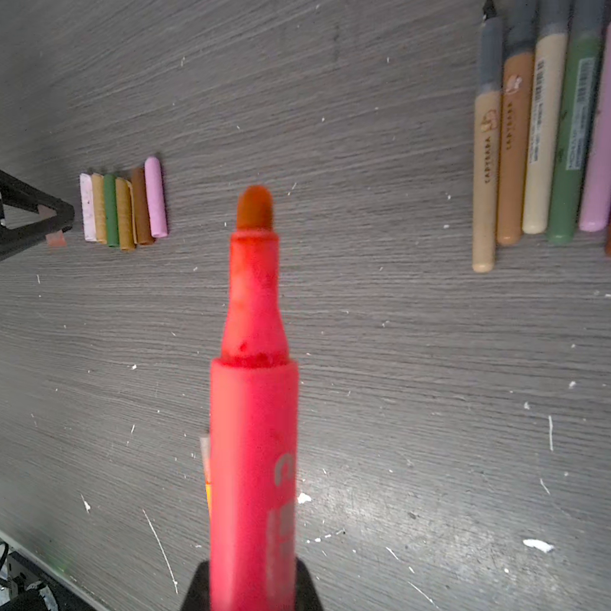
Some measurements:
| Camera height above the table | 0.246 m |
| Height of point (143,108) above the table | 0.000 m |
